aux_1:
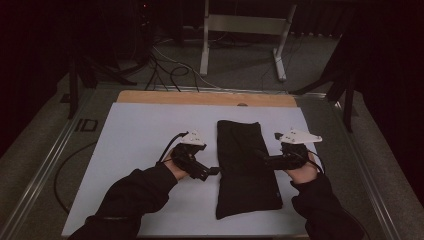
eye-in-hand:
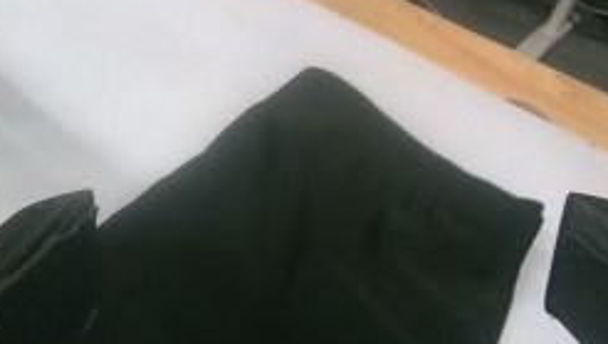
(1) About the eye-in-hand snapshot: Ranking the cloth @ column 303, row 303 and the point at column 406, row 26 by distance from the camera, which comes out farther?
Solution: The point at column 406, row 26
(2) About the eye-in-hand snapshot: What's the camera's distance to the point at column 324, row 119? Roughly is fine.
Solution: Approx. 310 mm
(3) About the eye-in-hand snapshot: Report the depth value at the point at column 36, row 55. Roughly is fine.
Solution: Approx. 352 mm
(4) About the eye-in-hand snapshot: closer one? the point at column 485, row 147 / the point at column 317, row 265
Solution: The point at column 317, row 265
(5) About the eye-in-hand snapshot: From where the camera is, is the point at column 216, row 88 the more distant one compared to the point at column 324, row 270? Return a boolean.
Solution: True
